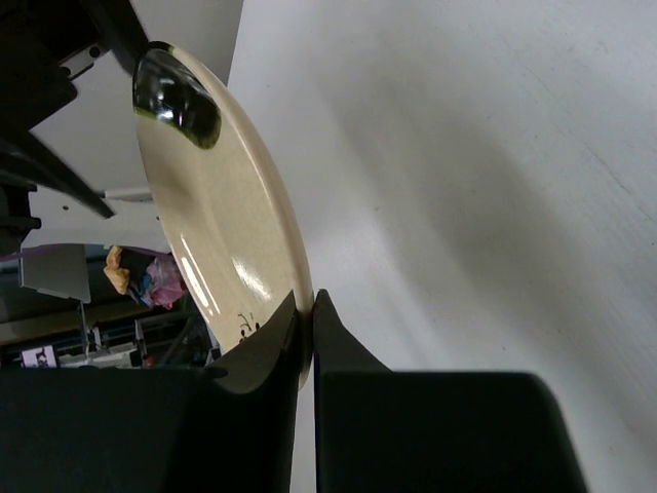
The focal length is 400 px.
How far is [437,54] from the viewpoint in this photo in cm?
31.9

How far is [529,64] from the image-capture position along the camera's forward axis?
0.26 metres

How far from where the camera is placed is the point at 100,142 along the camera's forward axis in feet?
2.72

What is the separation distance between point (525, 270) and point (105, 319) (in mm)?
3934

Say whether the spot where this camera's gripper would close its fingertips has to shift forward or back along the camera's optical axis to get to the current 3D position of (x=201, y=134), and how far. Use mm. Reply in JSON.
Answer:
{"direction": "forward", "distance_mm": 19}

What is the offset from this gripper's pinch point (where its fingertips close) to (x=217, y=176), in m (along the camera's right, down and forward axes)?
(-0.043, -0.051, 0.029)

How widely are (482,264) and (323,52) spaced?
306mm

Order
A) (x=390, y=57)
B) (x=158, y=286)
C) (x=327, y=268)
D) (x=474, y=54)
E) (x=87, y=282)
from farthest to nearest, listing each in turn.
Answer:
(x=158, y=286)
(x=87, y=282)
(x=327, y=268)
(x=390, y=57)
(x=474, y=54)

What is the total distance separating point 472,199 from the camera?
0.31 meters

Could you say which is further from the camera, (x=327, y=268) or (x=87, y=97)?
(x=87, y=97)

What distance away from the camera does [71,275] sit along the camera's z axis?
3.429 feet

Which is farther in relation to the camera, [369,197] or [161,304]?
[161,304]

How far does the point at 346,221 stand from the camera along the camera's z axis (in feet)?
1.53

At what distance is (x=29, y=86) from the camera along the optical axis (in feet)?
0.66

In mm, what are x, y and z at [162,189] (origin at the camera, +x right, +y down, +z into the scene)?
(-92, -35, 221)

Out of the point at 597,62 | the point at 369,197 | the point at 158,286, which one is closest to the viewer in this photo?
the point at 597,62

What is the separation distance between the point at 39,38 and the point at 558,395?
36.9 cm

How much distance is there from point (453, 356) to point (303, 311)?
26.7cm

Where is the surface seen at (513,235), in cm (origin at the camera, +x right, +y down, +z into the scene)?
(13.1, -1.2, 28.4)

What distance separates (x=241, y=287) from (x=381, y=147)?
0.24 metres

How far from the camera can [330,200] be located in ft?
1.60

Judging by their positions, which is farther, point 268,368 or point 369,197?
point 369,197

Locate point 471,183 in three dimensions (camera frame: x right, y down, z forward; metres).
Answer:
(0.110, -0.053, 0.309)

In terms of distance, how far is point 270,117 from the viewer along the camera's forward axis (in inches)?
23.82

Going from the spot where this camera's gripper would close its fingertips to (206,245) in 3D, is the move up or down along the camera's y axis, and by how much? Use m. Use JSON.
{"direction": "up", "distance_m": 0.020}

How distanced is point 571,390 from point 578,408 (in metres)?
0.01

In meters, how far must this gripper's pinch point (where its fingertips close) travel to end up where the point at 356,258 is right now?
0.31
